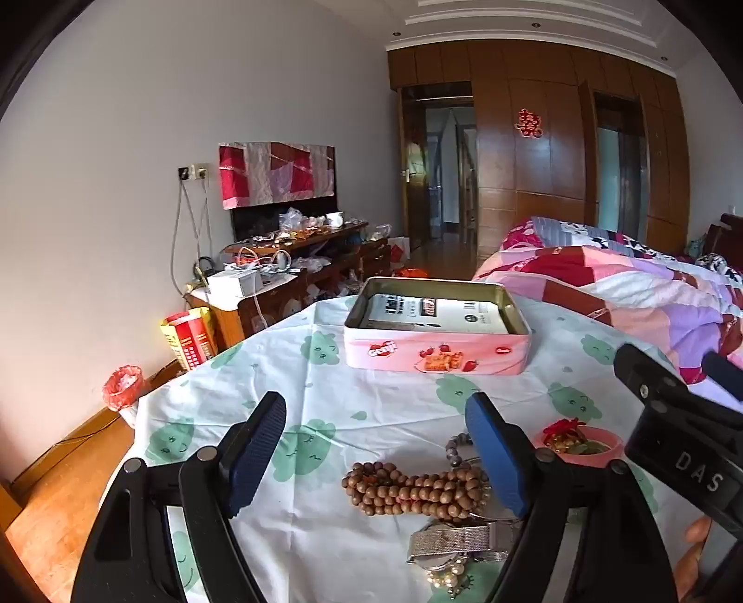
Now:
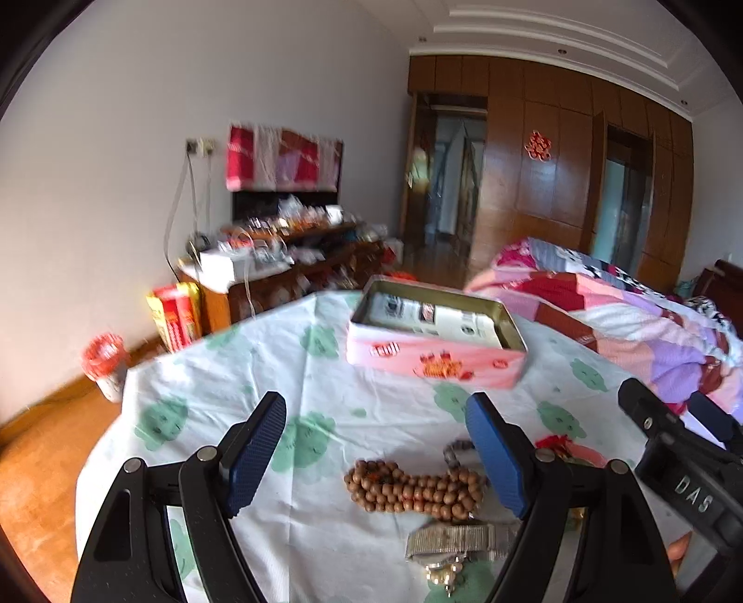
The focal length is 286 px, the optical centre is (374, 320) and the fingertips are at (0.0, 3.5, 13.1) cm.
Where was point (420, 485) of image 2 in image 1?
[416, 485]
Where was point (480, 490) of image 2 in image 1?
[480, 486]
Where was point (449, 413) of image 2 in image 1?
[452, 407]
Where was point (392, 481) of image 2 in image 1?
[390, 482]
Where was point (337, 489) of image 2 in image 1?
[338, 494]
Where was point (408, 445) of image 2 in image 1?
[410, 444]
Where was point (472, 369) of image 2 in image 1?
[475, 358]
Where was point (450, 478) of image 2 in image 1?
[448, 477]
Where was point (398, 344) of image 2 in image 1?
[396, 342]
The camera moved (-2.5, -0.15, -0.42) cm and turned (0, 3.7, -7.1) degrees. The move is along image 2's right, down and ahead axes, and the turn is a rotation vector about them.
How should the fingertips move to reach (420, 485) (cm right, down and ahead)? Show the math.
Same point in image 1: (416, 485)
Lens distortion: too large to triangulate
Depth by eye ≈ 15.4 cm
Right of the camera ≈ 2.9 cm
Down from the camera ≈ 10.2 cm
Offset = (right, down, depth) - fingertips = (2.9, 10.2, 15.4) - (0.0, 3.5, 13.1) = (2.9, 6.7, 2.3) cm
Between the fingers? no
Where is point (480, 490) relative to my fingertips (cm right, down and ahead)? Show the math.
Same point in image 1: (480, 486)
Lens distortion: too large to triangulate
Depth by eye ≈ 13.8 cm
Right of the camera ≈ 6.3 cm
Down from the camera ≈ 10.0 cm
Offset = (right, down, depth) - fingertips = (6.3, 10.0, 13.8) - (0.0, 3.5, 13.1) = (6.3, 6.5, 0.7) cm
Between the fingers? no
